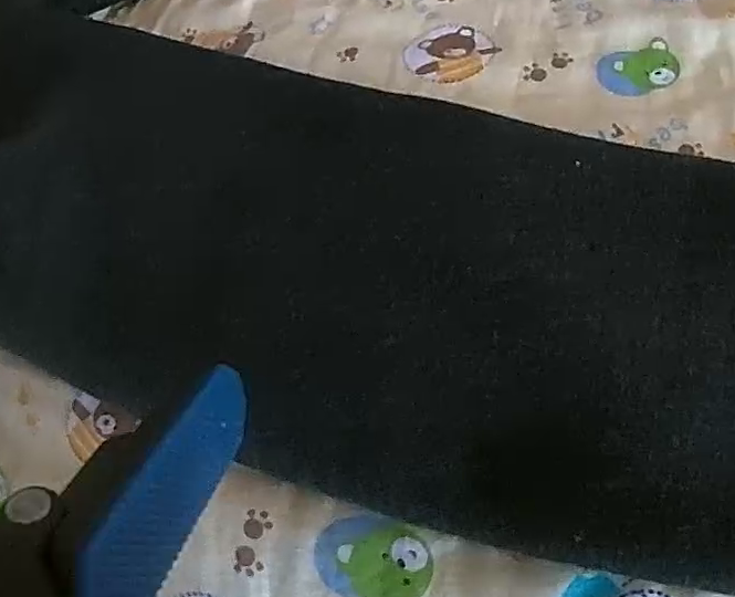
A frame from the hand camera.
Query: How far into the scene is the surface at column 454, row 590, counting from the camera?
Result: 14.2 centimeters
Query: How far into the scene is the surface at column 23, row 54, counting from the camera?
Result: 28.1 centimeters
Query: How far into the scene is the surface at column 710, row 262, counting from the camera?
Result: 14.5 centimeters
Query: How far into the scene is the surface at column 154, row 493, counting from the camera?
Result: 8.9 centimeters
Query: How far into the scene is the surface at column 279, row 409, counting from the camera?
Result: 16.9 centimeters
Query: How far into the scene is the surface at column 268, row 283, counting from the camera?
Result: 18.4 centimeters
